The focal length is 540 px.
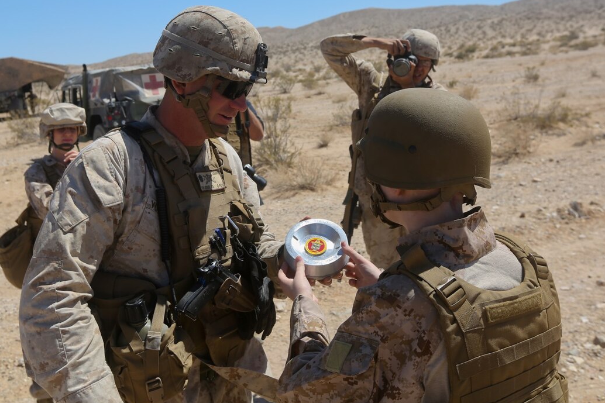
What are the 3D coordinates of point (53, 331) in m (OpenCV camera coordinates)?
(-0.76, 0.40, 1.66)

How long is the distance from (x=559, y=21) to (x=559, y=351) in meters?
67.5

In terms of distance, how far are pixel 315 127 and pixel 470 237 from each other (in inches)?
517

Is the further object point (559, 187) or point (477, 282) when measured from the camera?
point (559, 187)

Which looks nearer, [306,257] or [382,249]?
[306,257]

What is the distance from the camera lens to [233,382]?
2.23 m

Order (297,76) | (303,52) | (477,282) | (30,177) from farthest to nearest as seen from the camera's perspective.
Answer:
(303,52) → (297,76) → (30,177) → (477,282)

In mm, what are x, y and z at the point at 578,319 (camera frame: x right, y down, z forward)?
(2230, 955, 4410)

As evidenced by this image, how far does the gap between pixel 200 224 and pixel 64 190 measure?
20.0 inches

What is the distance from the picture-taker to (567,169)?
8.38 m

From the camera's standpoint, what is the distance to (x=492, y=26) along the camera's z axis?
62.0 metres

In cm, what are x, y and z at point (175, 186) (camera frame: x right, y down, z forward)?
(-48, -6, 206)

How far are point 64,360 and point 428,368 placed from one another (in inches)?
42.7

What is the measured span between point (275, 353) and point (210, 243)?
248 cm

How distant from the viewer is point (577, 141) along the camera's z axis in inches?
394

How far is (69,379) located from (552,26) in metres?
62.8

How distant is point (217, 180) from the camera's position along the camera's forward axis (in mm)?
2251

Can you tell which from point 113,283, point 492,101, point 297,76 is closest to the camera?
point 113,283

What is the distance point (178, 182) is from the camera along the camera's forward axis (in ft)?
6.74

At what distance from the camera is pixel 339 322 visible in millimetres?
4641

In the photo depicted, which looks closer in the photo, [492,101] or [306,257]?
[306,257]

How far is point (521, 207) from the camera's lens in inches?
274

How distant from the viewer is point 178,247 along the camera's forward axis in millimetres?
2045
